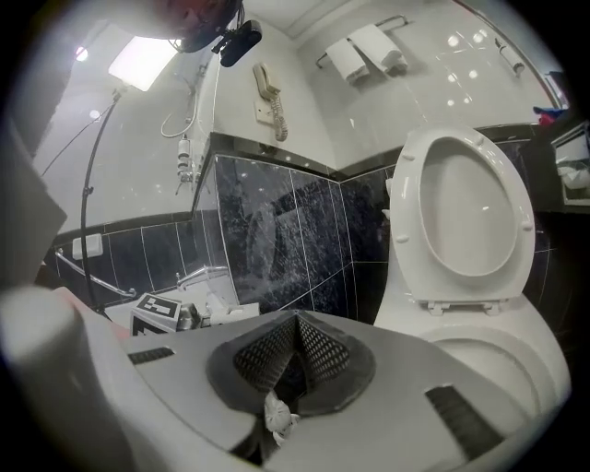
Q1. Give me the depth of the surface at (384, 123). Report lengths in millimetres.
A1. Roughly 437 millimetres.

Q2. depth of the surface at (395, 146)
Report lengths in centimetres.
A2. Roughly 43.7 centimetres.

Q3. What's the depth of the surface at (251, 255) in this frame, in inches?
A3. Roughly 12.3 inches.

